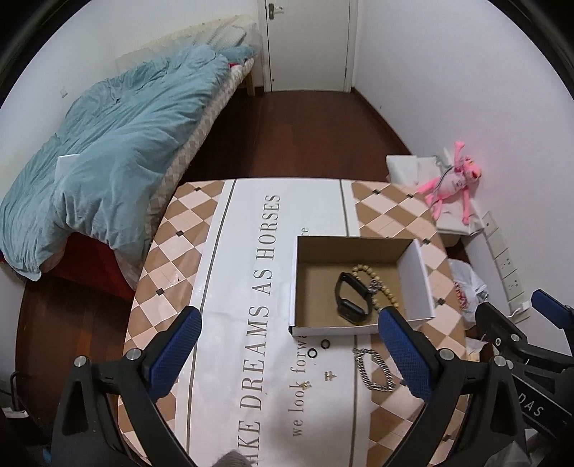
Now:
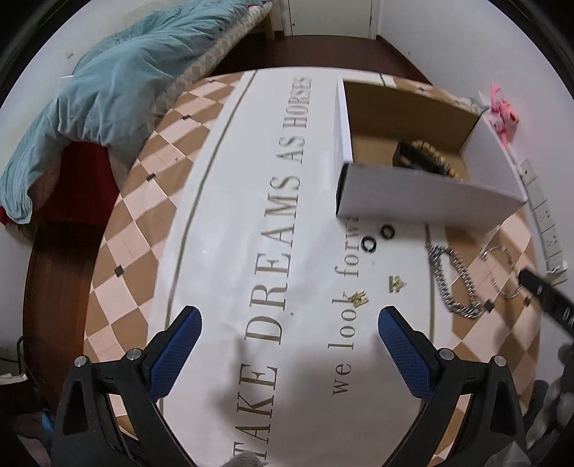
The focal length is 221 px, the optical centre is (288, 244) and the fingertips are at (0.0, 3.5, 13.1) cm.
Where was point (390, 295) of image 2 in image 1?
[326, 382]
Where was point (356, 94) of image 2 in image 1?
[307, 243]
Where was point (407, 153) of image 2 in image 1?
[348, 279]
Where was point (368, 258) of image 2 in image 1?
[311, 361]
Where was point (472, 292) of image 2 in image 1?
[389, 375]
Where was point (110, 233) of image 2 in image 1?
[133, 332]
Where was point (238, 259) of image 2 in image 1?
[232, 362]
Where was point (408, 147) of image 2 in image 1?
[348, 275]
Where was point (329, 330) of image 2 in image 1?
[288, 402]
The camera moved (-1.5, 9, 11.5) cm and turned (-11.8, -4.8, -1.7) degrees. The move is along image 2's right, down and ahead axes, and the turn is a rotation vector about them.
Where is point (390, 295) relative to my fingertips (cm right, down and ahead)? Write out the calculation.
Match in image 1: (326, 382)
Lens distortion: too large to triangulate
Depth ~ 16.0 cm
Right of the camera ~ 8.2 cm
Down from the camera ~ 4.1 cm
Offset = (right, down, depth) - fingertips = (8.2, 4.1, 16.0) - (0.0, 3.5, 13.1) = (8.2, 0.6, 2.9) cm
Between the fingers? no
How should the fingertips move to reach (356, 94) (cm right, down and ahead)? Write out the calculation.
Match in image 1: (307, 243)
Lens distortion: too large to triangulate
Depth ~ 17.7 cm
Right of the camera ~ 6.8 cm
Down from the camera ~ -15.1 cm
Offset = (right, down, depth) - fingertips = (6.8, -15.1, 17.7) - (0.0, 3.5, 13.1) = (6.8, -18.6, 4.6) cm
Between the fingers? no
